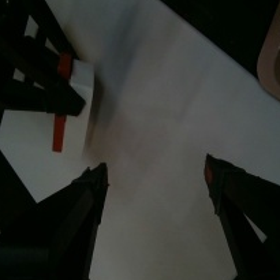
So how far away from us is the board at (x=161, y=107) in this picture? -> 222 mm
Which of point (x=52, y=267) and point (x=238, y=189) is at the front, depth-wise? -> point (x=52, y=267)
Give me the depth of point (x=220, y=182). -> 121 mm
which one closer to camera, point (x=242, y=49) or point (x=131, y=200)? -> point (x=242, y=49)
Camera distance of point (x=51, y=167)? -> 305 mm
is point (x=6, y=127) closer than 160 mm to the camera
Answer yes or no. -> no
Please give distance of point (x=238, y=189) from the board at (x=161, y=107). -> 130 mm
